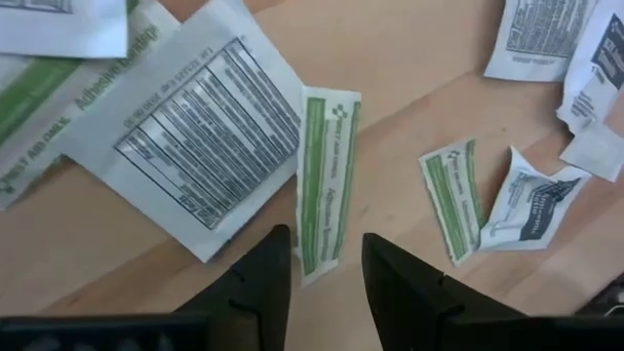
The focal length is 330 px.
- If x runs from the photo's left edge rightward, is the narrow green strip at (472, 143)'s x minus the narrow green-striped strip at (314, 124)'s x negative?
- no
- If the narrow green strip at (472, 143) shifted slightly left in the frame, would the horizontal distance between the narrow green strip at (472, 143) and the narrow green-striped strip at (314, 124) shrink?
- yes
